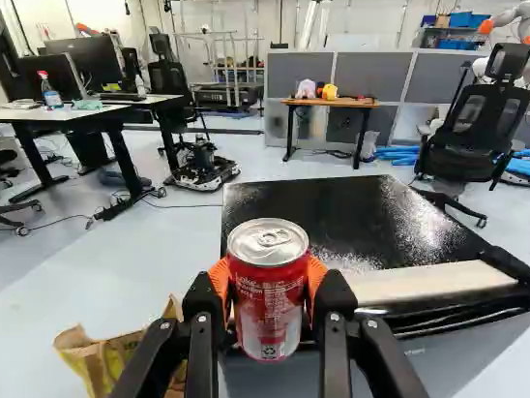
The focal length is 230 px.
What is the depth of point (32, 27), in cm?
499.1
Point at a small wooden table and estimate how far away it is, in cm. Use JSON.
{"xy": [331, 103], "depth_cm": 242.9}
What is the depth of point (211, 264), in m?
1.460
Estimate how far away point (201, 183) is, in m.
2.181
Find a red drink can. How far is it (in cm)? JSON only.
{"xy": [269, 306], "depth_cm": 16.2}
